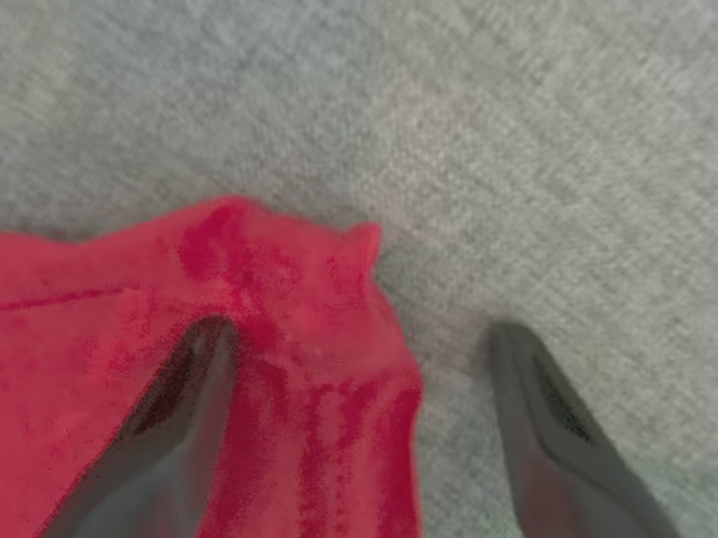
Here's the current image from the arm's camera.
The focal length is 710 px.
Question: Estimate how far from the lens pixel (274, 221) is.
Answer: 8.6 centimeters

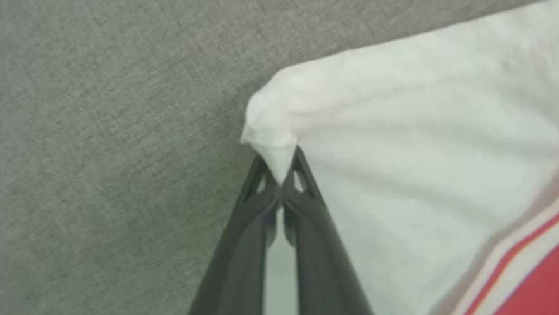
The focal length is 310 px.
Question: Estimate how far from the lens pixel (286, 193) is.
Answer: 8.5 centimeters

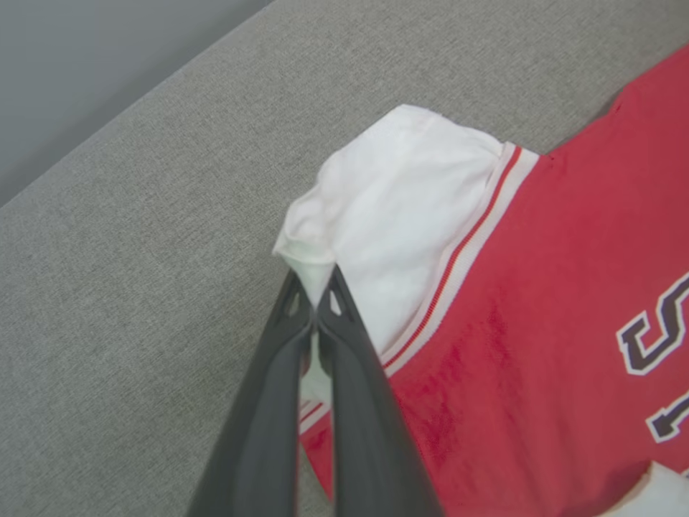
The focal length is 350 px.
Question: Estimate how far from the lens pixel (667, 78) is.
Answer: 20.1 centimeters

